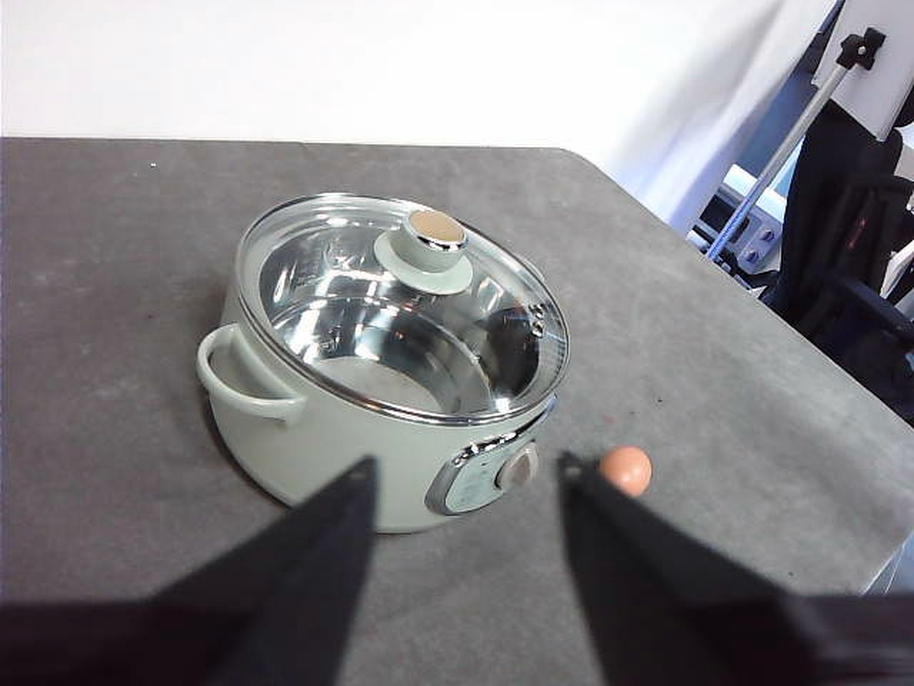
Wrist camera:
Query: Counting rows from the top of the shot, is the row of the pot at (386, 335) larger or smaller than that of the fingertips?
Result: Smaller
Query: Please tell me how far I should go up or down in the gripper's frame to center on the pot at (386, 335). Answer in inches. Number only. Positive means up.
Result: -4.7
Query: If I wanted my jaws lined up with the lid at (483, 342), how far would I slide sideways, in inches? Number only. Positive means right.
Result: 0.5
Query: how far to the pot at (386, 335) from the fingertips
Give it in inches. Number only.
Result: 17.3
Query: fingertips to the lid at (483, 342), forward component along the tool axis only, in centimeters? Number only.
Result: 39.0
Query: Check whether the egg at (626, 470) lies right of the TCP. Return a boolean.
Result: True
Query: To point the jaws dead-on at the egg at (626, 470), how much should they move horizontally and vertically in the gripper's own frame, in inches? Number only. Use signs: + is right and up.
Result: [5.2, -8.6]
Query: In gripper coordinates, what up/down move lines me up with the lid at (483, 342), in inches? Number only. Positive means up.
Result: -4.5
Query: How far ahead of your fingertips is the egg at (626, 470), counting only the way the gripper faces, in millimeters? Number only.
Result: 358
